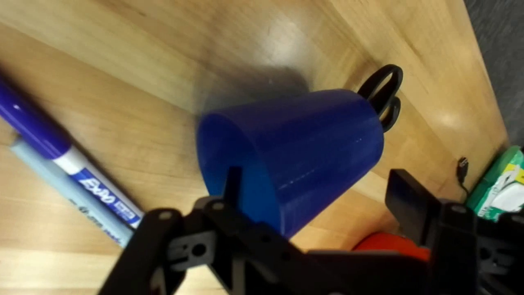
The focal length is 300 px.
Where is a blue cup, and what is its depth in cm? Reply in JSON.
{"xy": [319, 139], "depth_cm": 15.3}
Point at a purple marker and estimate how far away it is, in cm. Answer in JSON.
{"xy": [102, 190], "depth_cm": 15.8}
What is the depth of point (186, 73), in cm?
16.3
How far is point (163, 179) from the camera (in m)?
0.18
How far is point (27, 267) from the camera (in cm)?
16.4
